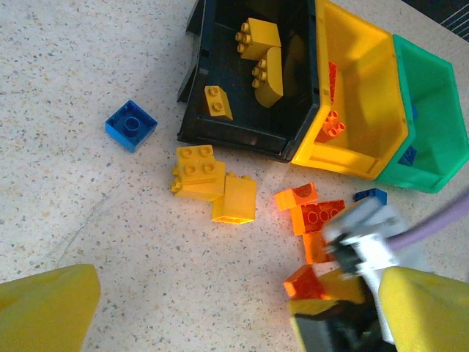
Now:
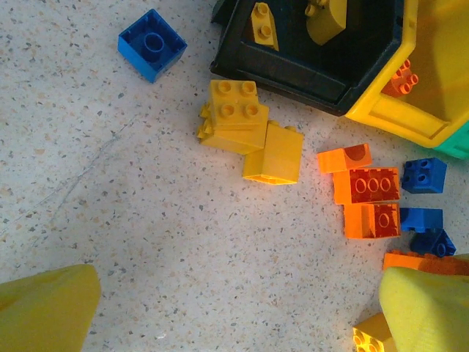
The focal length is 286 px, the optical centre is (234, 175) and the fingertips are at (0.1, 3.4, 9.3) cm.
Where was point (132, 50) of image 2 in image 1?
[115, 131]
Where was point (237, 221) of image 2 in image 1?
[209, 257]
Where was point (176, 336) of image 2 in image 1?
out of view
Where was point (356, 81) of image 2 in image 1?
[293, 135]
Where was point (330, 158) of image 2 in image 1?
[284, 197]
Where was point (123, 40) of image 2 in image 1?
[108, 125]
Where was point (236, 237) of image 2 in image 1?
[210, 271]
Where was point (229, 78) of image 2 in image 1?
[192, 144]
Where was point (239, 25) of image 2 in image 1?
[194, 105]
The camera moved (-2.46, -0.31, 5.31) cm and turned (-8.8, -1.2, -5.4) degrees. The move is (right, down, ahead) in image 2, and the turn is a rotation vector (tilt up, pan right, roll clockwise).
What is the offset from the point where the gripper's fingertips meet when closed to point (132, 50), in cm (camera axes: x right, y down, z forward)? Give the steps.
Same point in image 1: (115, 131)
Lens distortion: small
Without the rotation = (115, 131) rotated by (8.8, 1.2, 5.4) degrees = (124, 74)
Disparity in y = 74 − 50 = 24 px
Pixels from centre = 74 − 175 = -101 px
Depth = (focal length × move down − pixels from centre × move ahead) ÷ disparity = (286 × (-0.31) − (-101) × 5.31) ÷ 24 = (-88.66 − (-536.31)) ÷ 24 = 447.65 ÷ 24 = 18.7 cm
Right of the camera = (x − centre x) × depth ÷ focal length = (132 − 234) × 18.7 ÷ 286 = -6.7 cm
Down from the camera = (y − centre y) × depth ÷ focal length = (50 − 175) × 18.7 ÷ 286 = -8.2 cm
From the fingertips = (right, down, depth) − fingertips = (-6.7, -8.2, 18.7) − (0.1, 3.4, 9.3) = (-6.8, -11.6, 9.4) cm
Is that point where the fingertips would close? no
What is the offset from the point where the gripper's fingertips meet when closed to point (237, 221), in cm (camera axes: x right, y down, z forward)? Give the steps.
Same point in image 1: (209, 257)
Lens distortion: small
Without the rotation = (209, 257) rotated by (8.8, 1.2, 5.4) degrees = (210, 209)
Disparity in x = 210 − 237 = -27 px
Pixels from centre = 210 − 234 = -24 px
Depth = (focal length × move right − pixels from centre × move ahead) ÷ disparity = (286 × (-2.46) − (-24) × 5.31) ÷ (-27) = (-703.56 − (-127.44)) ÷ (-27) = -576.12 ÷ (-27) = 21.3 cm
Right of the camera = (x − centre x) × depth ÷ focal length = (237 − 234) × 21.3 ÷ 286 = 0.2 cm
Down from the camera = (y − centre y) × depth ÷ focal length = (221 − 175) × 21.3 ÷ 286 = 3.4 cm
From the fingertips = (right, down, depth) − fingertips = (0.2, 3.4, 21.3) − (0.1, 3.4, 9.3) = (0.1, 0.0, 12.0) cm
Is that point where the fingertips would close? no
